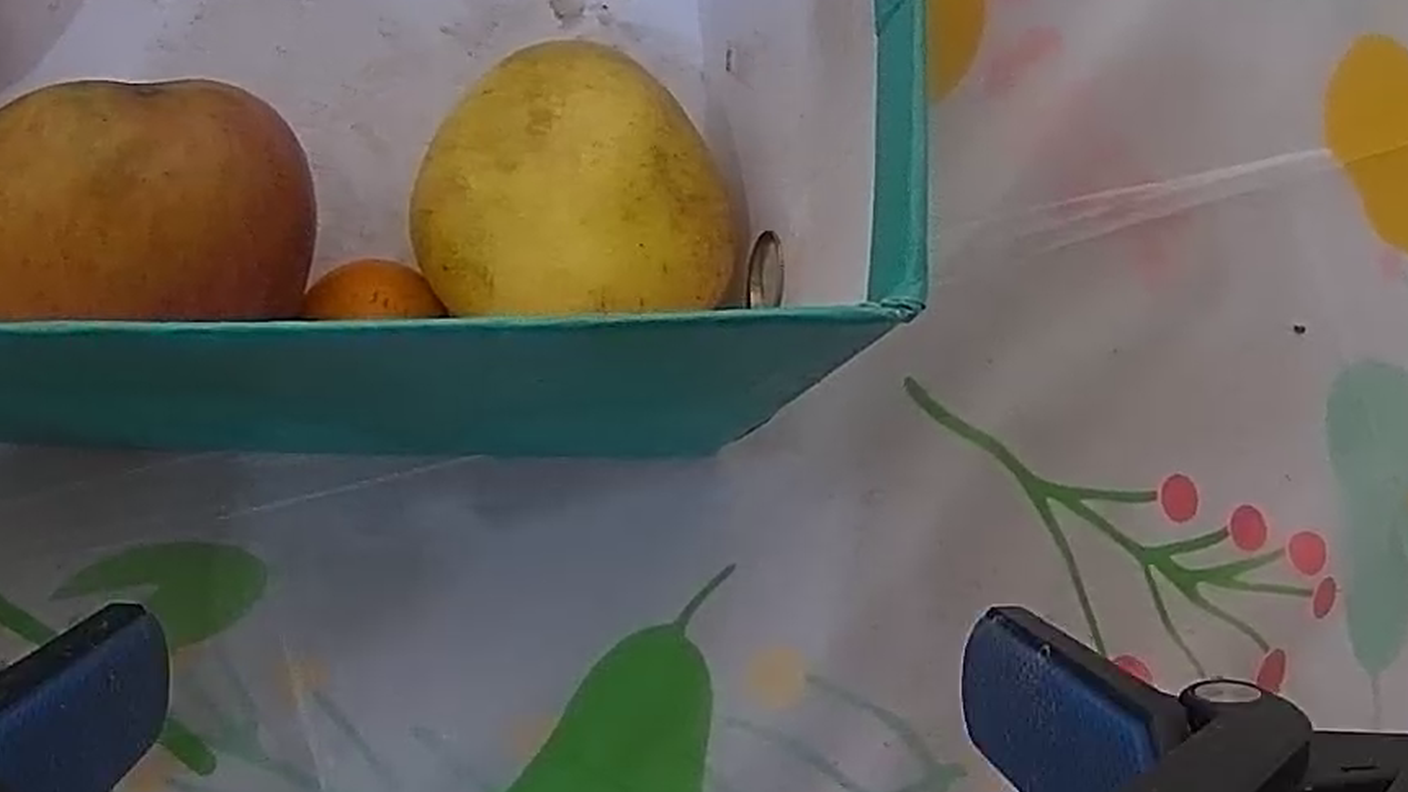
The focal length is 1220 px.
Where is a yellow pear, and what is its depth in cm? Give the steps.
Location: (564, 187)
Edges: (414, 184), (717, 172)
Size in the image = √((717 − 414)² + (184 − 172)²) = 303 px
True size ≈ 5.5 cm
Distance from the camera = focal length × true size ÷ size in the image = 1220 × 5.5 ÷ 303 = 22.1 cm
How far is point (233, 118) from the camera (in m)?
0.196
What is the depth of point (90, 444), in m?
0.230
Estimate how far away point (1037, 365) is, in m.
0.268
